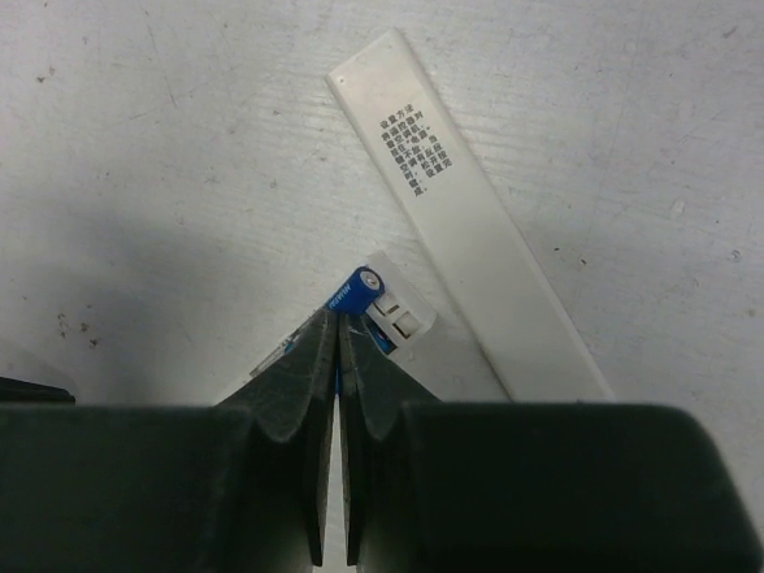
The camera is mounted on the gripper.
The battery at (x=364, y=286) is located 1.5 cm from the end effector's fingertips.
